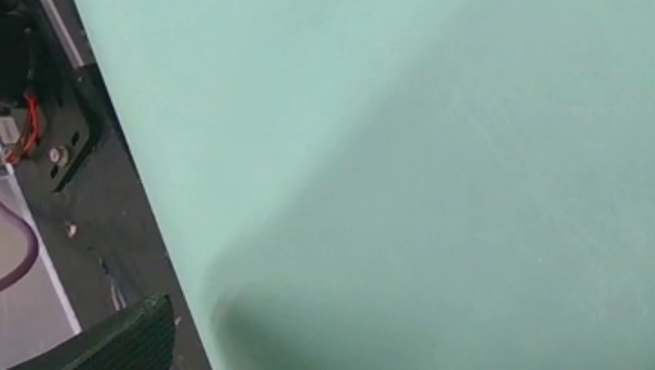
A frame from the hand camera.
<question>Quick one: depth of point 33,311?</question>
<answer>59.0 cm</answer>
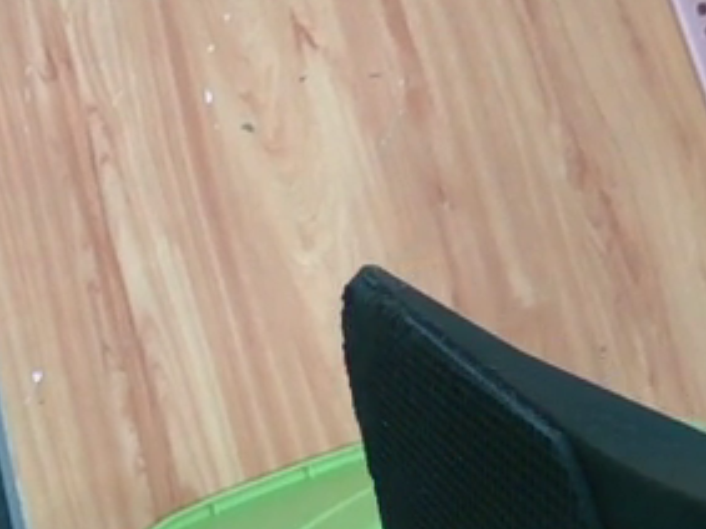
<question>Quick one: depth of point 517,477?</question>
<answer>10.3 cm</answer>
